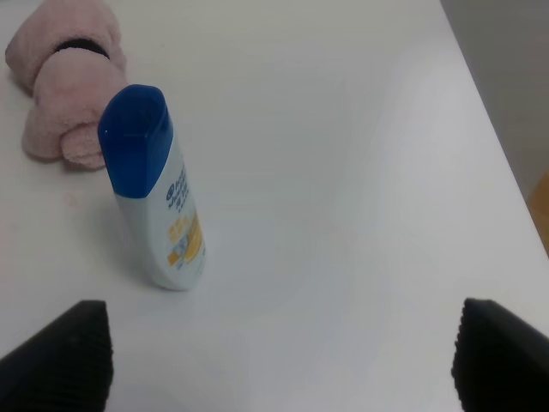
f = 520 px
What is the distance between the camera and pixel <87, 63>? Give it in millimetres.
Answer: 433
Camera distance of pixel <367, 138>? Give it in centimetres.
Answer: 48.2
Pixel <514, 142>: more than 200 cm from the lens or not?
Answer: no
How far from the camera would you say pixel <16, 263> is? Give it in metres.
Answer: 0.414
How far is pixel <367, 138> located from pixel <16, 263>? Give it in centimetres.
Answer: 31.8
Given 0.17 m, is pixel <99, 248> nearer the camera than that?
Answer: no
